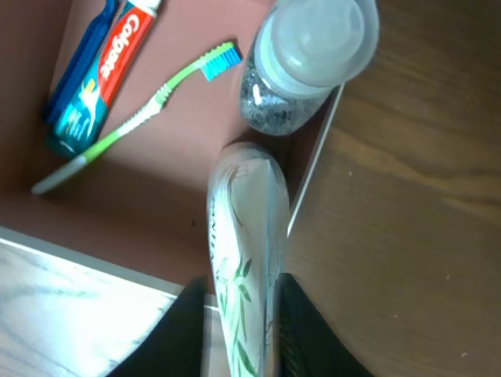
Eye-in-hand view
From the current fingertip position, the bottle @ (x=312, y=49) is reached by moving 0.9 inches right, 2.2 inches up and 2.0 inches forward.
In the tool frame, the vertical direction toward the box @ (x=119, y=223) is down.
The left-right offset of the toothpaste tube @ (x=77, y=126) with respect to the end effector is 4.8 inches left.
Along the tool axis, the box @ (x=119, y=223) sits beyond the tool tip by 6.7 inches.
